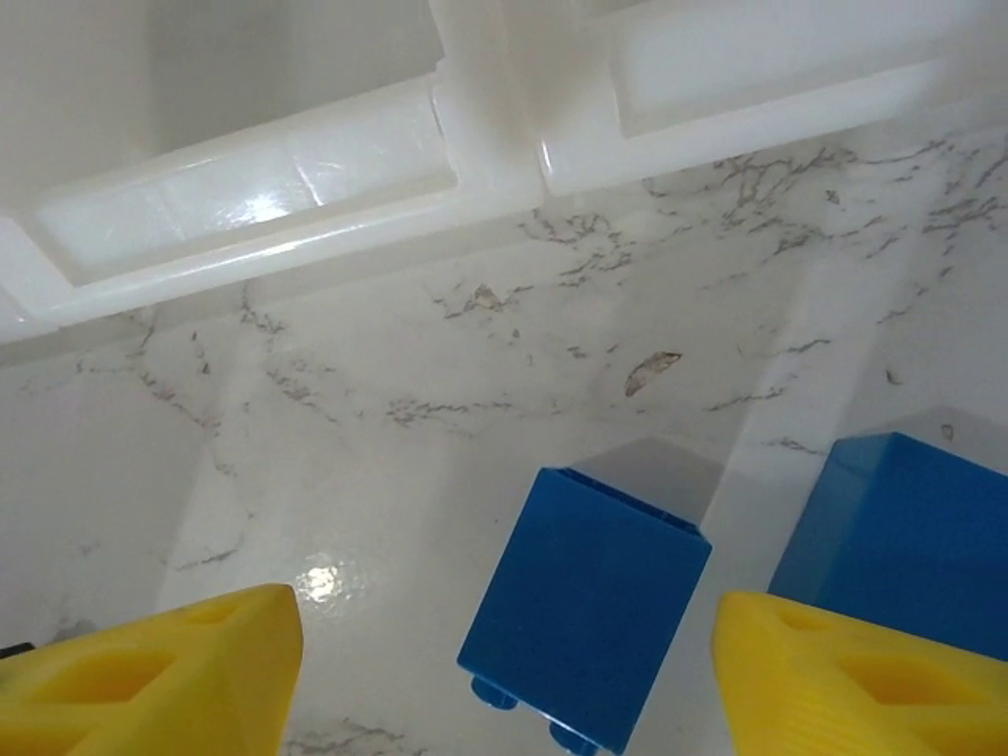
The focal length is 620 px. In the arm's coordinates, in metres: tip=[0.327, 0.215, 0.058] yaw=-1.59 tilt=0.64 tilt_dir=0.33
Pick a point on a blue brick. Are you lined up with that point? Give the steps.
Blue brick: pixel (583, 630)
Where the gripper would land, going straight down: (528, 605)
Gap right in the picture ≈ 0.009 m
Gap up in the picture ≈ -0.004 m
Picture right, in the arm's axes = (cos(yaw), sin(yaw)) = (cos(-1.59), sin(-1.59)) = (-0.019, -1.000)
Picture up, in the arm's axes = (-sin(yaw), cos(yaw)) = (1.000, -0.019)
Move = gap right · picture right + gap up · picture up = 0.009 · (-0.019, -1.000) + (-0.004) · (1.000, -0.019) = (-0.004, -0.009) m
Target = tip + move = (0.327, 0.215) + (-0.004, -0.009) = (0.323, 0.206) m
Length of the move = √((-0.004)² + (-0.009)²) = 0.010 m
Lined up (within 0.02 m)? 0.010 < 0.02, so yes
